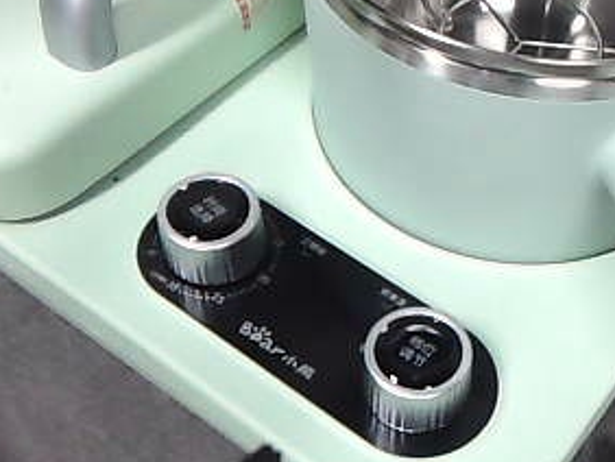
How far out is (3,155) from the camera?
0.335 m

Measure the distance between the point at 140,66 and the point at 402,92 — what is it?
0.352 feet

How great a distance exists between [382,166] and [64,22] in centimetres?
11.5

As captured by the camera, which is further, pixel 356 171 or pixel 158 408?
pixel 158 408

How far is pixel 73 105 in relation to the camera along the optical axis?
1.127 ft

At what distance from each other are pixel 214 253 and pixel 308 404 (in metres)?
0.057

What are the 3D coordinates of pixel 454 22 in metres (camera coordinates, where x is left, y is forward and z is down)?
(-0.056, 0.373, -0.080)

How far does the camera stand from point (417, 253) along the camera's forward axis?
338mm

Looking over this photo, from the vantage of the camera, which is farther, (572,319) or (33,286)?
(33,286)

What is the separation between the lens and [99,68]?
0.350 metres

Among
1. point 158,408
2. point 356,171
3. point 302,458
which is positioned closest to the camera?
point 302,458

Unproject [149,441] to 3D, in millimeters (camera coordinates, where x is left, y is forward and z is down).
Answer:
(56, 360, 75)

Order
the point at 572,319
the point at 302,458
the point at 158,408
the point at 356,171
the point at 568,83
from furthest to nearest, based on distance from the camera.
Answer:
the point at 158,408 > the point at 356,171 > the point at 572,319 > the point at 302,458 > the point at 568,83

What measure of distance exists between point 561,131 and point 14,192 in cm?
18.2

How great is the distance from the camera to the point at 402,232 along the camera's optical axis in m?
0.344

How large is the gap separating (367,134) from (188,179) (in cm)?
6.2

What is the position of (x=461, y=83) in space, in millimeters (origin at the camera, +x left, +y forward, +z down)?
(-43, 276, -42)

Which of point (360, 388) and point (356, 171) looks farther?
point (356, 171)

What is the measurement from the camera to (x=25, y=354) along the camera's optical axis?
38.6cm

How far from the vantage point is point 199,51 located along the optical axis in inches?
14.53

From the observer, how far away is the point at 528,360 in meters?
0.310

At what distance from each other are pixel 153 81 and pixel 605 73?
165 mm

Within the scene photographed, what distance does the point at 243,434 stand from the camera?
30.9 centimetres
